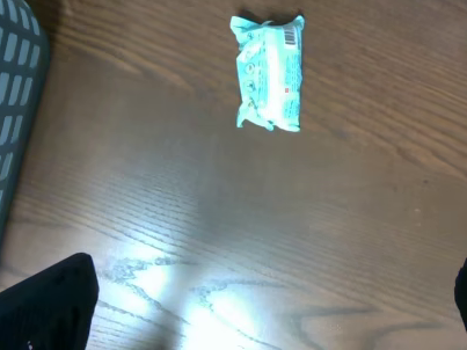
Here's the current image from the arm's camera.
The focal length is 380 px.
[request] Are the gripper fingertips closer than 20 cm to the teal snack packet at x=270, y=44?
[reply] No
